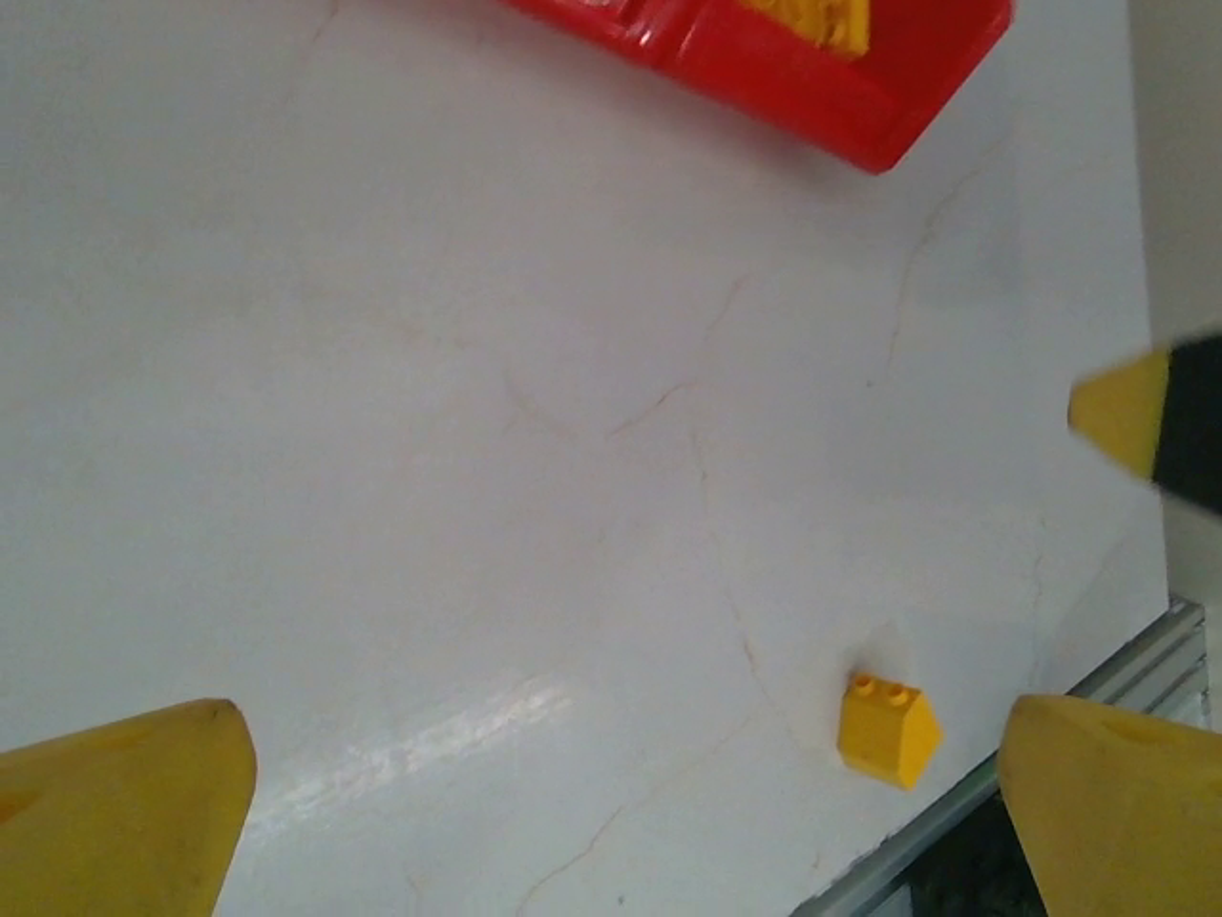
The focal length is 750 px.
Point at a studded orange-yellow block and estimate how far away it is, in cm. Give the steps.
Position in the image: (888, 725)
Endpoints: (842, 716), (936, 747)
Apparent size = √((936 - 842)² + (747 - 716)²) = 99 px
Actual size ≈ 4.0 cm
Depth = focal length · actual size / apparent size = 750 · 4.0 / 99 = 30.3 cm
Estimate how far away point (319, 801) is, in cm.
20.3
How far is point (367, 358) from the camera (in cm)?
21.1
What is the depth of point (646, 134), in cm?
26.7
